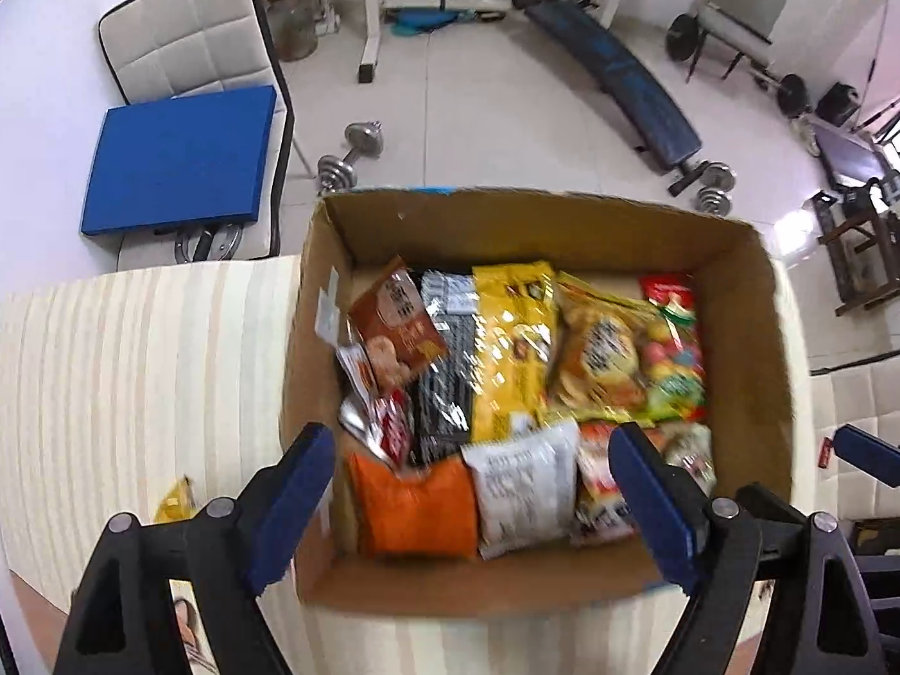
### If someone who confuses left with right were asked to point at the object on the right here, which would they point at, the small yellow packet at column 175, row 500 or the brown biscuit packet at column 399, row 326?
the small yellow packet

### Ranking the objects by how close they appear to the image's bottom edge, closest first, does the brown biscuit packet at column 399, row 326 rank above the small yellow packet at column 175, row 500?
no

